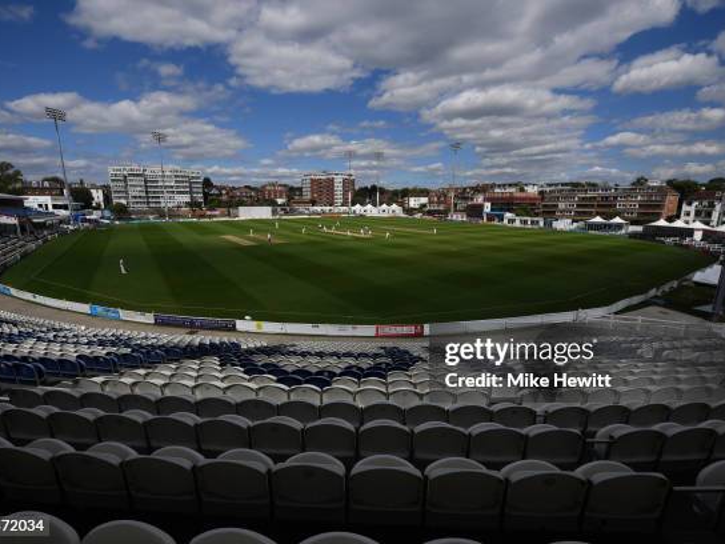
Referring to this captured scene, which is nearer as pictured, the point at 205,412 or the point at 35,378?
the point at 205,412

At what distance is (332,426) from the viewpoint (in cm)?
484

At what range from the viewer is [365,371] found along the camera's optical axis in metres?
10.4

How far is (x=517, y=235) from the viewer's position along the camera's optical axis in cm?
6405

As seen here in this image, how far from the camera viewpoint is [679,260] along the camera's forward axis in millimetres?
44135

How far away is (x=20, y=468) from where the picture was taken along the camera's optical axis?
3723mm

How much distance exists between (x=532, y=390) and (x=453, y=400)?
2.66 metres

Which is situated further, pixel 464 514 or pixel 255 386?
pixel 255 386

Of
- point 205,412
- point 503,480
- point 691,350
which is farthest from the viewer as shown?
point 691,350

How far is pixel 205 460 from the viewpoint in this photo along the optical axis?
3.58 meters

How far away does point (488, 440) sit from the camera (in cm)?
476

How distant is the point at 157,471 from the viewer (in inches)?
142

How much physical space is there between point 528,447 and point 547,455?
0.99 feet

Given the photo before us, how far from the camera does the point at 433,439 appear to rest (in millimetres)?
4880

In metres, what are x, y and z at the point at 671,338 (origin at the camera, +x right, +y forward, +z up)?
(13.89, 17.86, -2.97)

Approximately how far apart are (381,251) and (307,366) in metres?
34.5

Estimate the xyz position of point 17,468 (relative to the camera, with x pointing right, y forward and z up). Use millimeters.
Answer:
(-3343, 3730, -1906)

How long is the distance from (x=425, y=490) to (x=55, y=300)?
1197 inches

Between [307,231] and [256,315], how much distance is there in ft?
147

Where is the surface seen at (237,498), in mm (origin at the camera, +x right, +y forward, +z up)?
(-1201, 3737, -2172)

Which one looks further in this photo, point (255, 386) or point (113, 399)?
point (255, 386)

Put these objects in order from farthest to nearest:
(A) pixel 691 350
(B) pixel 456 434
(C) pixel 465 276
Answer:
(C) pixel 465 276, (A) pixel 691 350, (B) pixel 456 434

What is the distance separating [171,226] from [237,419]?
3246 inches
